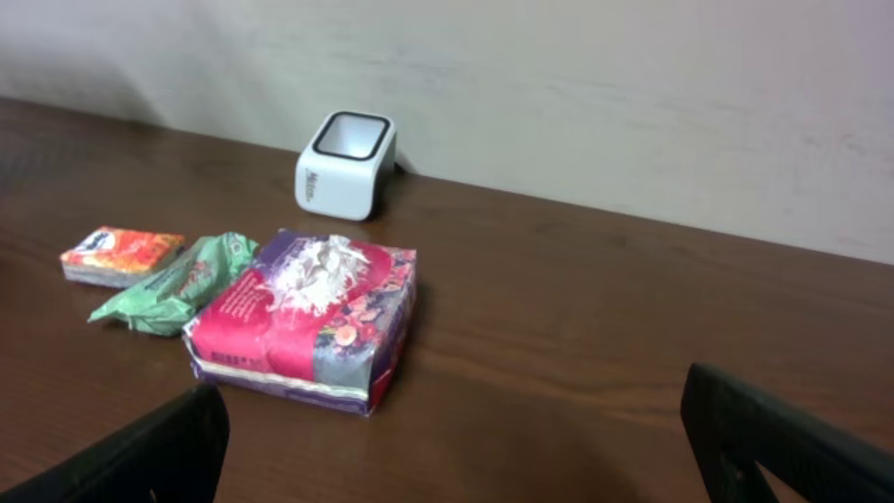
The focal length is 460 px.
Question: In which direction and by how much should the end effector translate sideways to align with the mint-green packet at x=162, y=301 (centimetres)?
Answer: left by 19.2

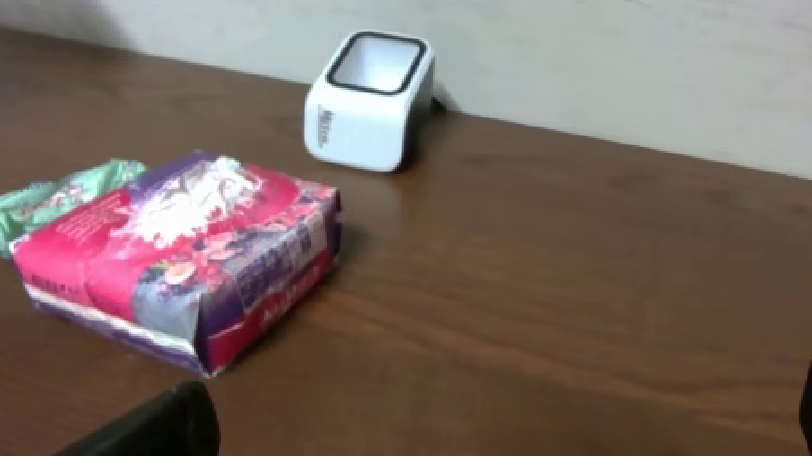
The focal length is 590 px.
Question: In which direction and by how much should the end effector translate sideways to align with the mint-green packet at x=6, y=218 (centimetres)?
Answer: left by 28.7

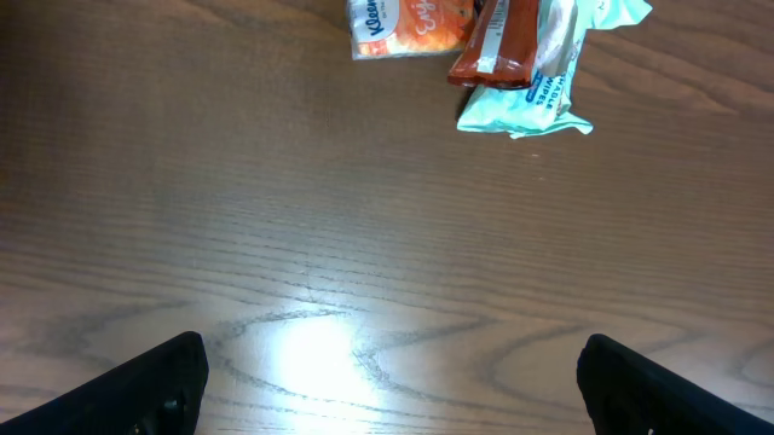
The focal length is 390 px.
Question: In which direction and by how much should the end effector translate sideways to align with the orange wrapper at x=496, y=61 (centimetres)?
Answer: right by 5.9

